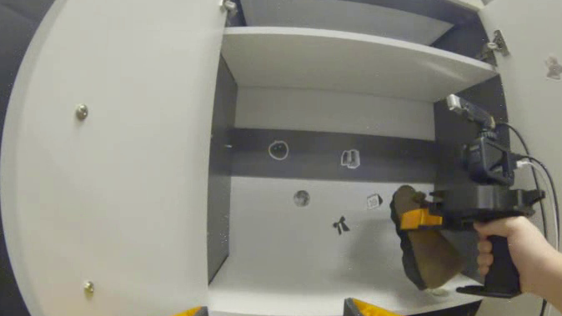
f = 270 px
For pixel 214,24 and pixel 363,184, whose distance to the camera is larger? Reply in plain English.
=> Pixel 363,184 is the farther one.
Does the camera see pixel 373,158 from a shorter distance than pixel 217,2?
=> no
Looking at this photo, what's the depth of pixel 159,247? Reply in plain English.
=> Estimated at 18.8 centimeters.
I want to know how far pixel 296,276 is from the camera. Reply in plain English.
=> Around 45.4 centimeters.
Is pixel 308,223 more than 110 centimeters from where the picture was taken?
=> no
